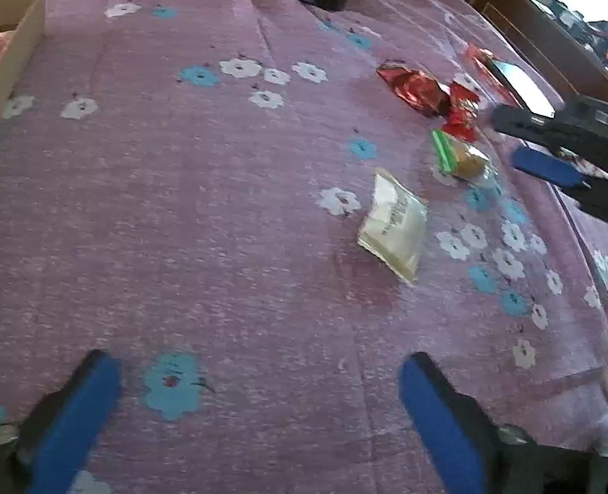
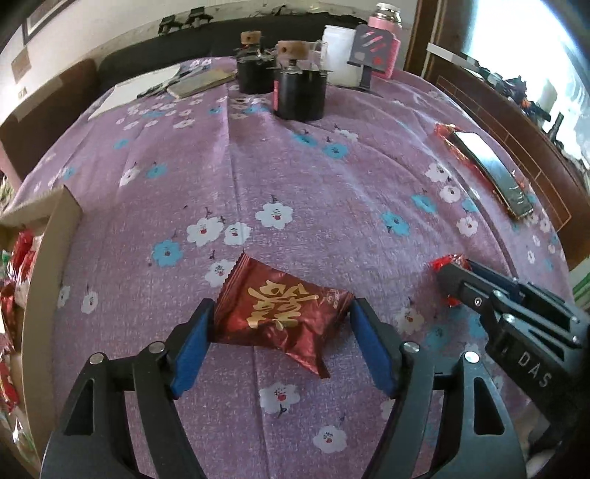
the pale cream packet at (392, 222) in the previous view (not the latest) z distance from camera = 16.8 cm.
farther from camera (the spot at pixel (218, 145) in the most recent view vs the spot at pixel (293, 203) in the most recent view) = The spot at pixel (218, 145) in the most recent view.
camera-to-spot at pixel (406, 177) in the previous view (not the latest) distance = 21.1 cm.
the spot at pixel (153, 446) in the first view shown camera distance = 9.9 cm.
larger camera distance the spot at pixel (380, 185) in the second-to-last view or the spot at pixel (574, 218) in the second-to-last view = The spot at pixel (574, 218) in the second-to-last view.
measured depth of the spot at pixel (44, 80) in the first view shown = 16.2 cm.
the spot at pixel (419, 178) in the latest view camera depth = 18.1 cm.
